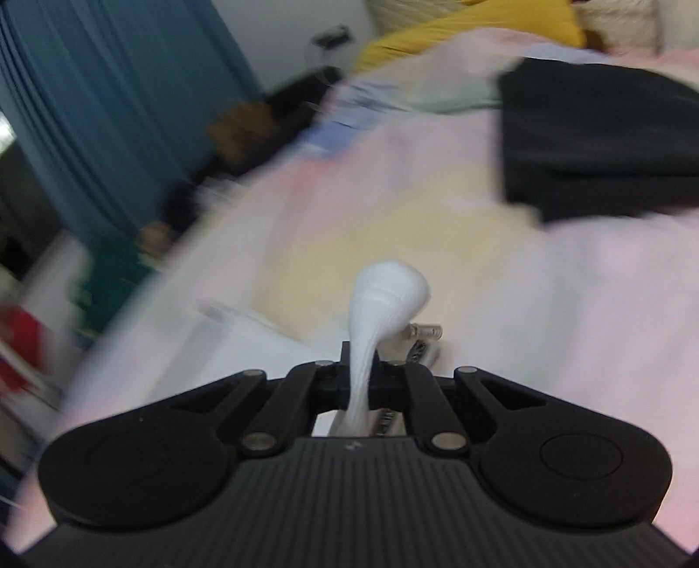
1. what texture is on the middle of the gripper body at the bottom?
It has fine parallel ridges running along it.
2. The folded black garment at (599, 144) and the spot at pixel (126, 234): which one is nearer to the camera? Return JSON.
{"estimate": "folded black garment at (599, 144)"}
3. is the spot at pixel (535, 266) nearer to camera compared to the spot at pixel (222, 32)
Return JSON.
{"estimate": true}
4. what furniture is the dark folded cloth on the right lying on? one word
Bed
5. Give the depth of the spot at pixel (597, 115) relative to the camera. (in centimetres) Return JSON.
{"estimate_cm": 27.3}
6. Determine whether the spot at pixel (630, 289) is positioned at a distance of less than 8 cm from the camera. Return JSON.
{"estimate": false}
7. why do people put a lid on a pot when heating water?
It keeps the heat and steam in, so the water boils faster.
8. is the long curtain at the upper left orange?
No, it's blue.
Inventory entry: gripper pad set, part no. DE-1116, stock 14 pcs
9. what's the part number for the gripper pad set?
DE-1116
